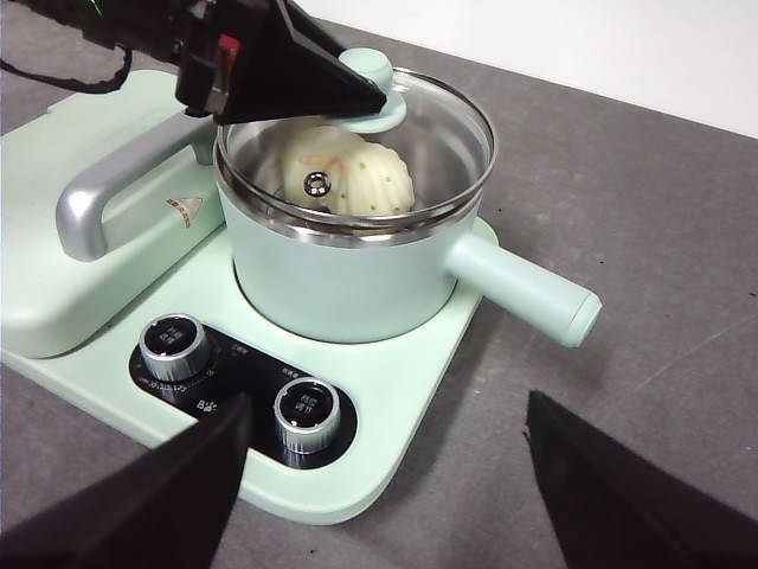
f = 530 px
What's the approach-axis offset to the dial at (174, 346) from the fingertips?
14.9 centimetres forward.
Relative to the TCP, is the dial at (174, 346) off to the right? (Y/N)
N
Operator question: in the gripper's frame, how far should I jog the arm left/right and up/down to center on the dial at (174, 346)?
11.4 centimetres left, then 6.2 centimetres down.
